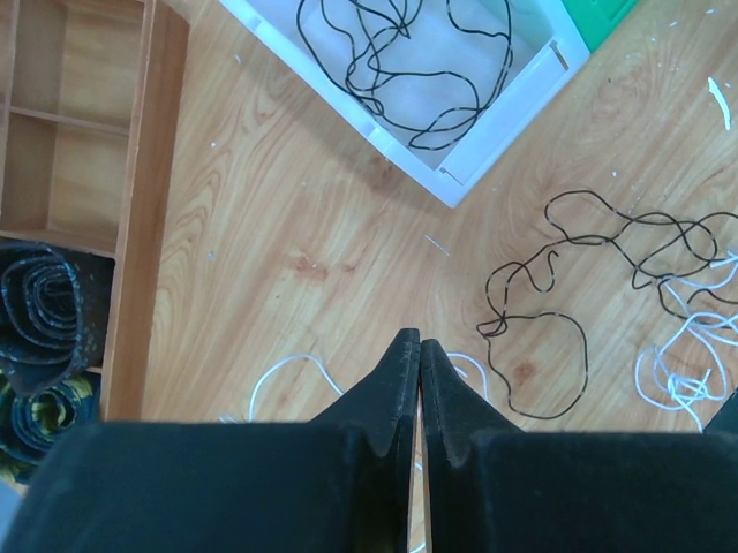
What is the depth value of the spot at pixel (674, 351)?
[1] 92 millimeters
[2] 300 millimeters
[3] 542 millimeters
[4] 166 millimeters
[2]
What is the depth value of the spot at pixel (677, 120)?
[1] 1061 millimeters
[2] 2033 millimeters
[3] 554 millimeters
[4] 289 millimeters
[4]
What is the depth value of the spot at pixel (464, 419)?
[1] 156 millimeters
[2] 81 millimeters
[2]
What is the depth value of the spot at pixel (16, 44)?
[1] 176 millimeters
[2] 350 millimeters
[2]
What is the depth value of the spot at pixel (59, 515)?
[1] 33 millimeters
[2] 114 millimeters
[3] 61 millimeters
[1]
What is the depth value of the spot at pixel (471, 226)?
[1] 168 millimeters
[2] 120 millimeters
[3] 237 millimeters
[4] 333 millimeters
[4]
